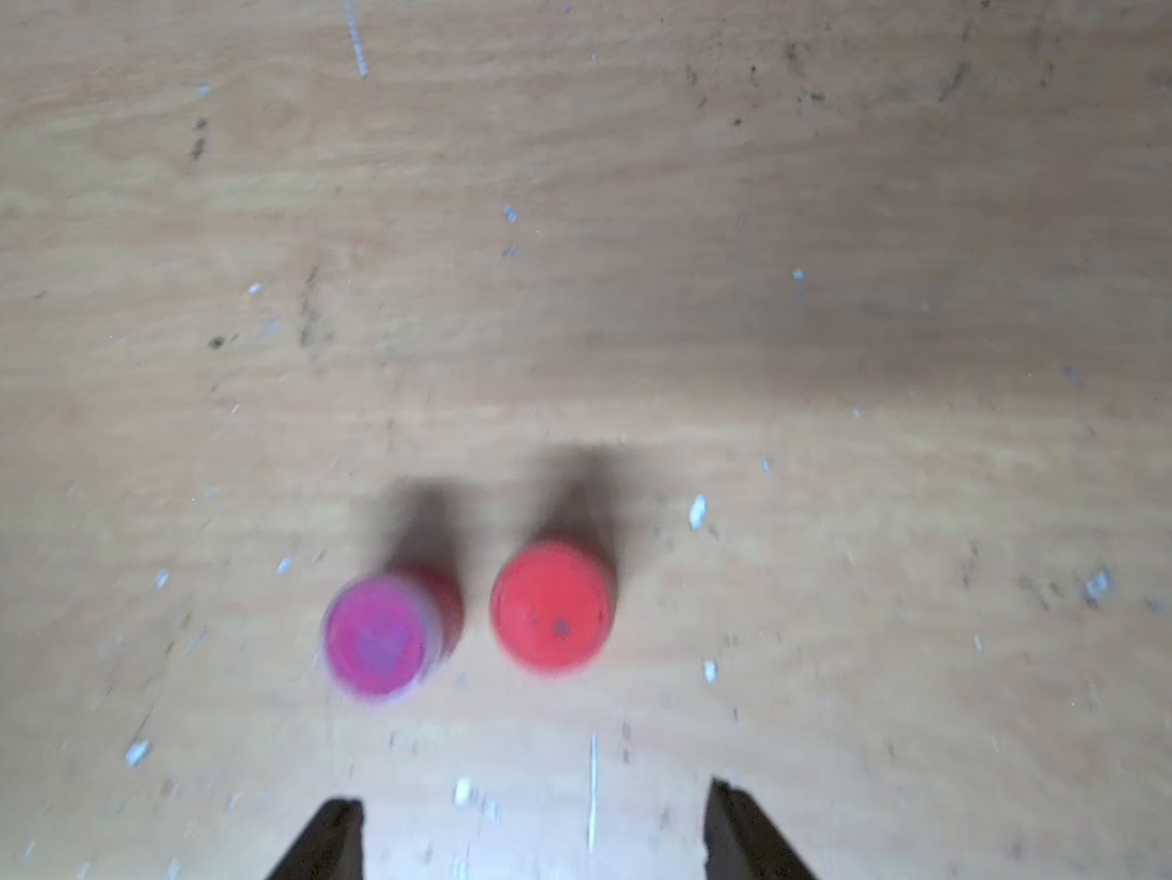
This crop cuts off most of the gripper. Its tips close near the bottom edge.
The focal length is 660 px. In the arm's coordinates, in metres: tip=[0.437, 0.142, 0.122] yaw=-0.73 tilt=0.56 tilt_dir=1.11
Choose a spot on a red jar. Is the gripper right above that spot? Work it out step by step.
Red jar: pixel (551, 609)
Going straight down, the gripper lands at: (579, 659)
Offset right in the image ≈ -0.005 m
Offset up in the image ≈ 0.019 m
Image right, in the arm's axes = (cos(yaw), sin(yaw)) = (cos(-0.73), sin(-0.73)) = (0.745, -0.667)
Image up, in the arm's axes = (-sin(yaw), cos(yaw)) = (0.667, 0.745)
Move = offset right * image right + offset up * image up = -0.005 * (0.745, -0.667) + 0.019 * (0.667, 0.745) = (0.009, 0.017) m
Goal = tip + move = (0.437, 0.142) + (0.009, 0.017) = (0.446, 0.159) m
Length of the move = sqrt(0.009^2 + 0.017^2) = 0.019 m
Lined up (within 0.02 m)? 0.019 < 0.02, so yes
